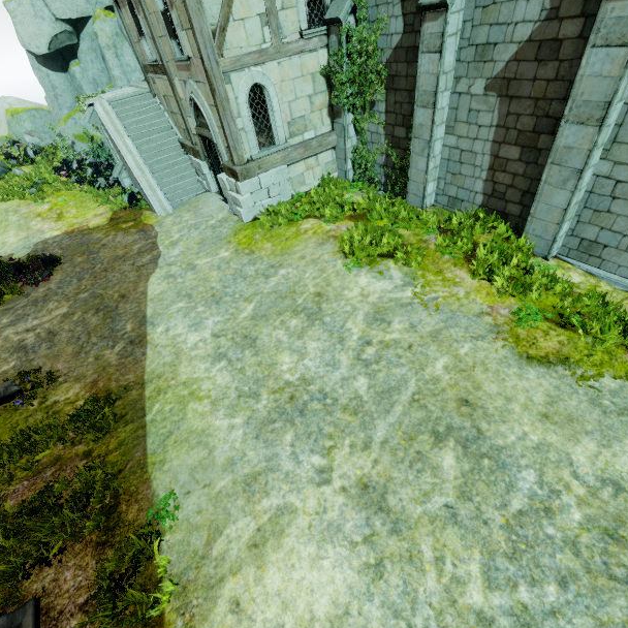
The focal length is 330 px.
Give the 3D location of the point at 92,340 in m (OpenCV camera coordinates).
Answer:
(-5.85, 0.68, 8.69)

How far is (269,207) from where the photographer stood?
1155 cm

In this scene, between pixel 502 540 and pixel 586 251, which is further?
pixel 586 251

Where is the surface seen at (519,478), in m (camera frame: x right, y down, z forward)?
(2.72, 2.18, 4.46)

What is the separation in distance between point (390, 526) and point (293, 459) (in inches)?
69.1

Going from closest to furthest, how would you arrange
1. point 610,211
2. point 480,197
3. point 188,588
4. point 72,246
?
1. point 188,588
2. point 610,211
3. point 480,197
4. point 72,246

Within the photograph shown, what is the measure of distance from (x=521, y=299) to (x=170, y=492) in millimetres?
7278

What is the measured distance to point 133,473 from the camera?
5.71 metres

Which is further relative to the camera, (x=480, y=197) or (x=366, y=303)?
(x=480, y=197)

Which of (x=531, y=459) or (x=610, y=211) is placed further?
(x=610, y=211)

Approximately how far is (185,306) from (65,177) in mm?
15307

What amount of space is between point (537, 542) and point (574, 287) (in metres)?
5.07

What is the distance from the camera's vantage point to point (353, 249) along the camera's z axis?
342 inches

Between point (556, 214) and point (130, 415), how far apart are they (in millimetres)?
9824

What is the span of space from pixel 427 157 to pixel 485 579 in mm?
9176

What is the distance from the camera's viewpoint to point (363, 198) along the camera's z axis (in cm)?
1047

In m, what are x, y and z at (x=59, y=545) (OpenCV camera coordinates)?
(-3.83, 3.48, 5.00)

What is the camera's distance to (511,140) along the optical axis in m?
7.68

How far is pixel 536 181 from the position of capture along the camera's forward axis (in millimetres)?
7614

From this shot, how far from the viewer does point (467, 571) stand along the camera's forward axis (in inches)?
152

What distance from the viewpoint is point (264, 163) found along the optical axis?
10917mm

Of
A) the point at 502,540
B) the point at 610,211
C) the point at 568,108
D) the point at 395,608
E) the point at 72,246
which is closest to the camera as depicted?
the point at 395,608

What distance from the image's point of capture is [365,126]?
36.5 ft
